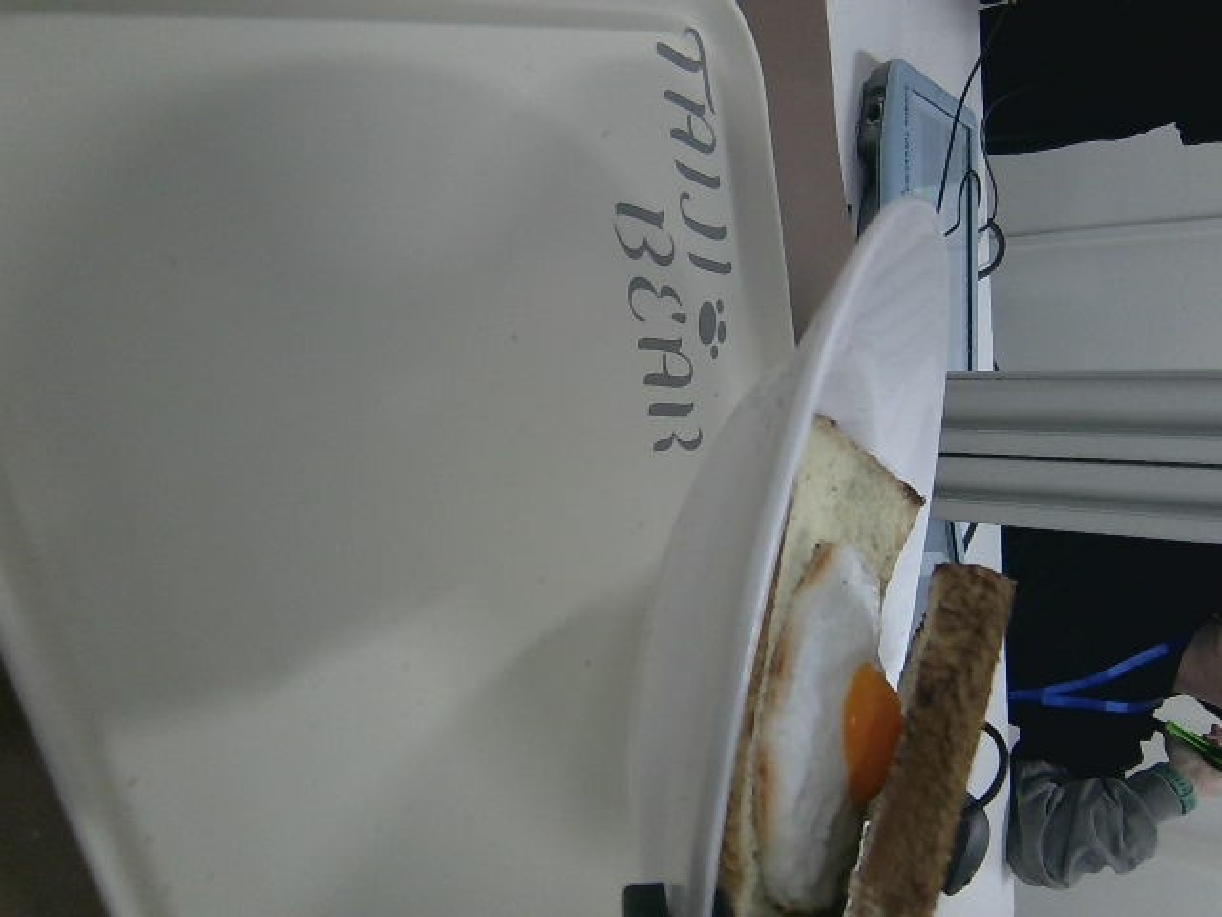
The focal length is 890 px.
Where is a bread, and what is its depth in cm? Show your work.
Position in the image: (946, 767)
Endpoints: (898, 737), (974, 757)
Apparent size = √((974 − 898)² + (757 − 737)²) = 79 px
Real size ≈ 1.2 cm
Depth = focal length × real size / apparent size = 890 × 1.2 / 79 = 13.5 cm
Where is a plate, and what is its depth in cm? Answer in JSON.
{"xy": [764, 575], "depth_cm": 14.9}
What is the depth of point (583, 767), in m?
0.253
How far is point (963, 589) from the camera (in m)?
0.150
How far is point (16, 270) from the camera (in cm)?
13.5
